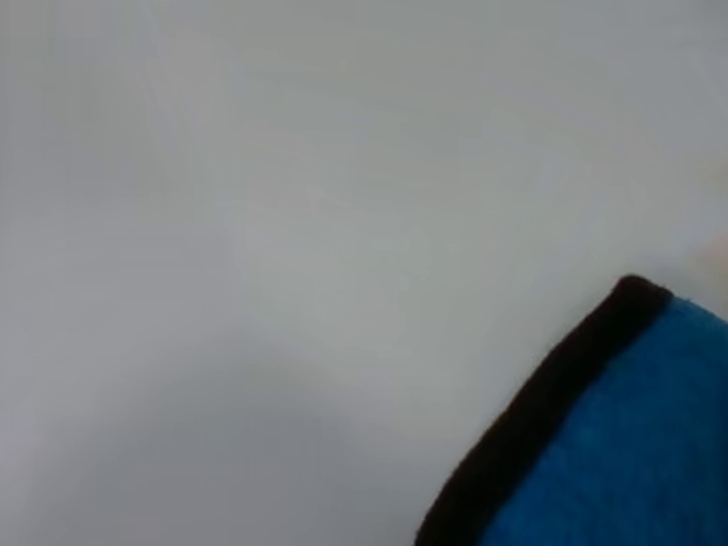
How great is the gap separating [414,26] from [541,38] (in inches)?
0.99

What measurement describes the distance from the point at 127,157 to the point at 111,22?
0.098 ft

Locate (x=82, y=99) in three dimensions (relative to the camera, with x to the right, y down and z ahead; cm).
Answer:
(-5.6, -3.4, 23.8)

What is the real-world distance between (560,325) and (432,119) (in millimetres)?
48

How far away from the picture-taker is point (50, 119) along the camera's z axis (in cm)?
23.7

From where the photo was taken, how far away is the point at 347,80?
0.24 m

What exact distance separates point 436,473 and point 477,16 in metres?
0.09

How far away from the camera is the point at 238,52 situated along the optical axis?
0.785ft

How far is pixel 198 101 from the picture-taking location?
0.24m

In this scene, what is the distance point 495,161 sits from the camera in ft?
0.75

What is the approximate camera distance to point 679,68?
233 mm

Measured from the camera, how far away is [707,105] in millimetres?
231

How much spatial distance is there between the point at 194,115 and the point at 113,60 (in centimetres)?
2.1

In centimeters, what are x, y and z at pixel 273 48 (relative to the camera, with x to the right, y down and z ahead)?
(-1.8, -4.5, 23.9)

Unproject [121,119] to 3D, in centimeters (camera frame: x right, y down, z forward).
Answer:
(-4.8, -3.0, 23.6)

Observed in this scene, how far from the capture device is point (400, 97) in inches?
9.25

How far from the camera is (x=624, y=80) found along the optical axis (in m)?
0.23
